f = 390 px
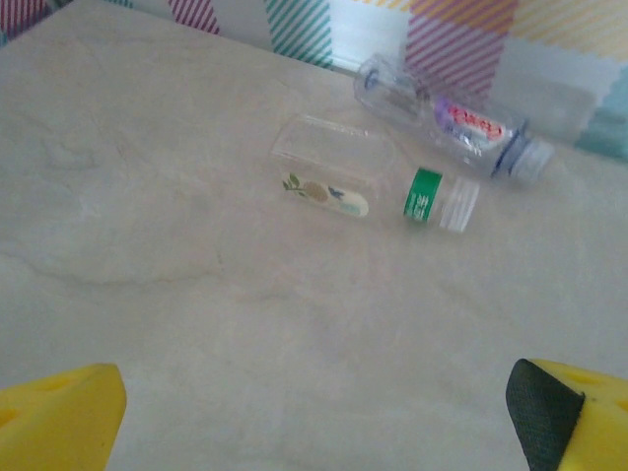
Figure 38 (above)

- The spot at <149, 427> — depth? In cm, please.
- Around 26.6cm.
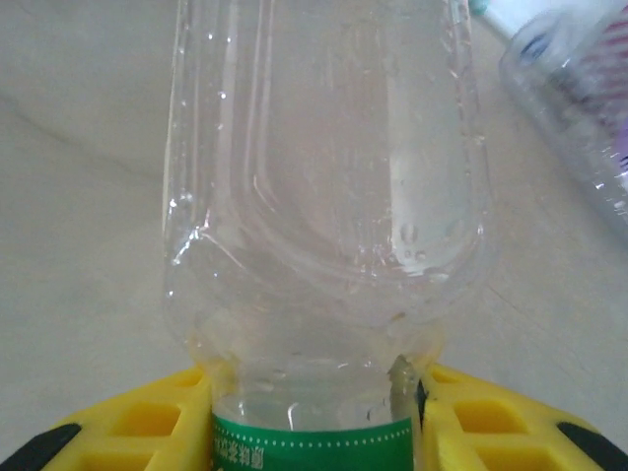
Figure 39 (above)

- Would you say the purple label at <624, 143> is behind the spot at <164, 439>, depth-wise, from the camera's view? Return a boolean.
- True
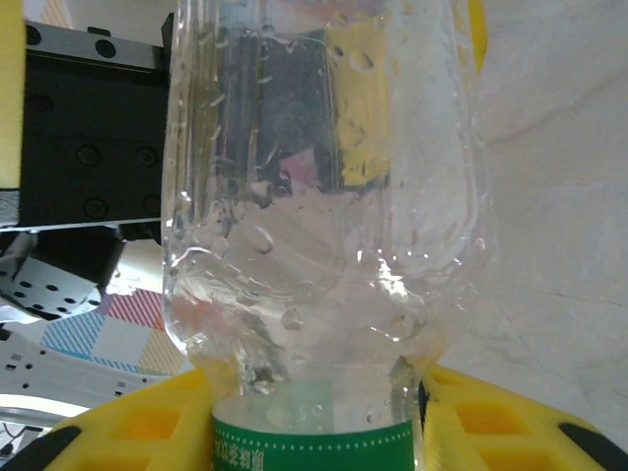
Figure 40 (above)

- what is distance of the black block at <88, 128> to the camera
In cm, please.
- Around 11.0cm.
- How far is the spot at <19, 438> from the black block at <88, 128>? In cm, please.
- Around 47.9cm.
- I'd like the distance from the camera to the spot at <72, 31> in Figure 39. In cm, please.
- Around 26.6cm.
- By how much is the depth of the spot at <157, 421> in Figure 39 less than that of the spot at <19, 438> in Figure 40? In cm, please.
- 35.0cm.
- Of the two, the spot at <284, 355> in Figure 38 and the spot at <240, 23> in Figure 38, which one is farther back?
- The spot at <240, 23> in Figure 38.
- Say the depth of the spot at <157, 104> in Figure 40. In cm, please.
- Around 12.3cm.
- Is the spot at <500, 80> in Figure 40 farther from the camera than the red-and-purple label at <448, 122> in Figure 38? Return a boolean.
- True
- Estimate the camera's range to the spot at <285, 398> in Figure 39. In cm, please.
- Around 6.3cm.
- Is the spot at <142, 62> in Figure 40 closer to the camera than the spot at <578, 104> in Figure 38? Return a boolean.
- True
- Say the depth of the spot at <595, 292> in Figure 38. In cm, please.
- Around 28.1cm.
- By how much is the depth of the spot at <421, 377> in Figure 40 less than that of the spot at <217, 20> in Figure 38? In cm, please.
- 42.0cm.
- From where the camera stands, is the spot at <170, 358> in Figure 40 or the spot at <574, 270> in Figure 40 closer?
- The spot at <574, 270> in Figure 40.
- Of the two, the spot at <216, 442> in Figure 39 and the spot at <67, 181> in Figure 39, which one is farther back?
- The spot at <67, 181> in Figure 39.
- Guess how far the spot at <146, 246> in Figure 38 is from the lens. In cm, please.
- Around 34.4cm.
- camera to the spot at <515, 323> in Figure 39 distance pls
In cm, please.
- Around 19.8cm.
